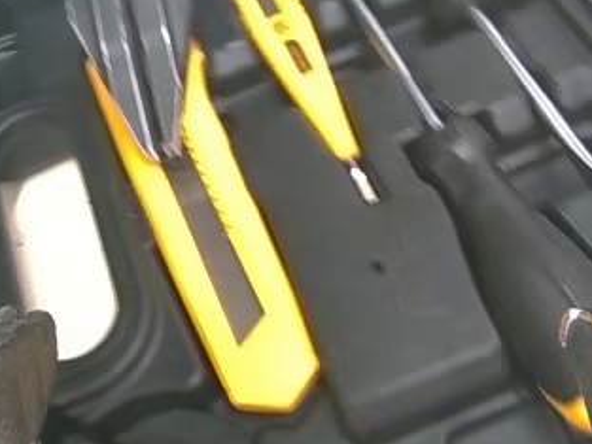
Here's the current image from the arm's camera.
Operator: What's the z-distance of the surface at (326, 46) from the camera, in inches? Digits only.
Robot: 9.0
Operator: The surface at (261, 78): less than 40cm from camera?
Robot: Yep
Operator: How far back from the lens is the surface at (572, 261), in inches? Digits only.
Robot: 6.7
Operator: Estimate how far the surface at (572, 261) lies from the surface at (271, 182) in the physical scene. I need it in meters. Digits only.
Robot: 0.078
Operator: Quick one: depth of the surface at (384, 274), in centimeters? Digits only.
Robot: 18.1
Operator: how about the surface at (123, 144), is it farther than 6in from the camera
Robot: Yep
